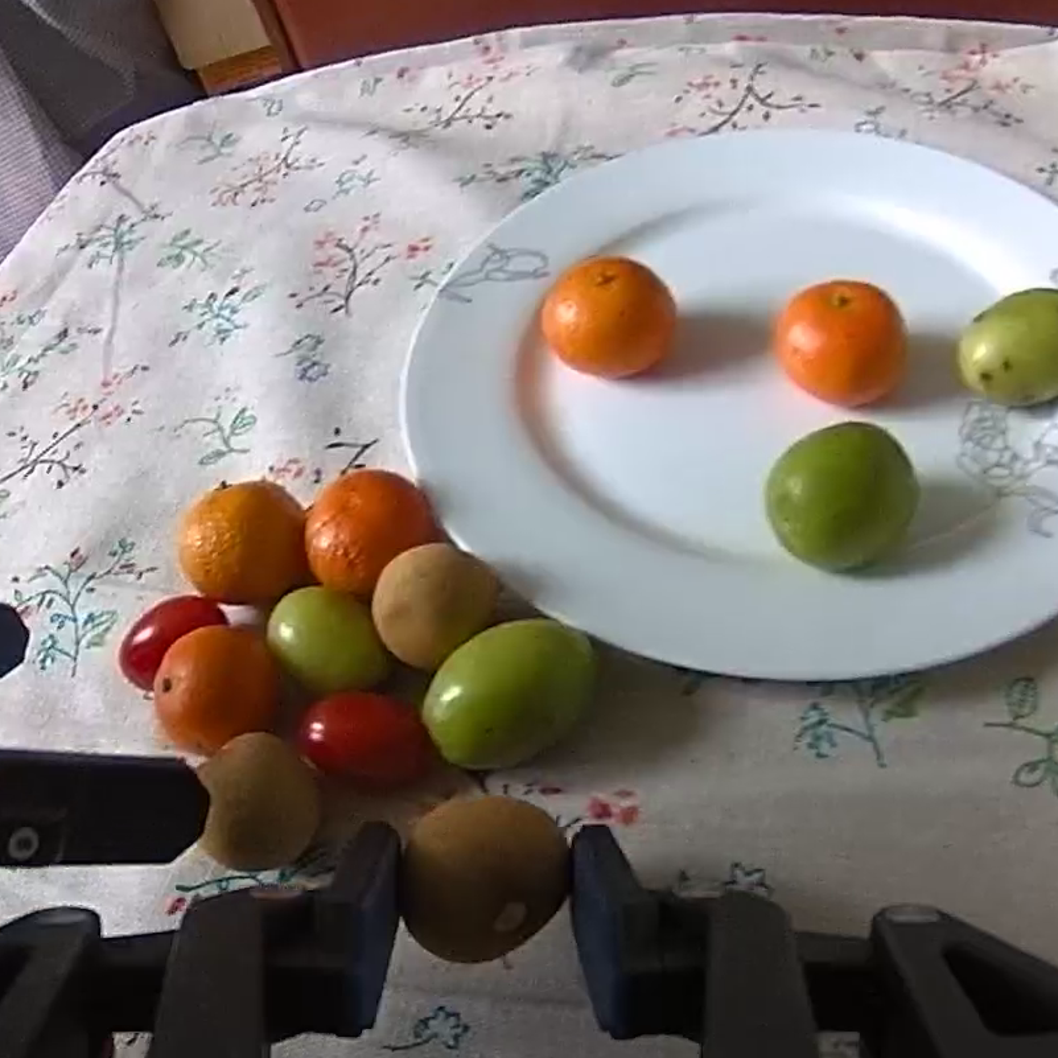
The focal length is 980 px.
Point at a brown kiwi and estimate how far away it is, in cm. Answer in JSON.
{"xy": [481, 886], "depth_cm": 13.0}
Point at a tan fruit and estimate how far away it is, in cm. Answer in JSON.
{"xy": [437, 595], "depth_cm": 20.1}
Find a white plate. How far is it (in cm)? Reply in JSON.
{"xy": [606, 499], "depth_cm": 22.7}
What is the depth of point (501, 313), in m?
0.269
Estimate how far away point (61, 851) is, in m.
0.139
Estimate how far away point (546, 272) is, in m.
0.276
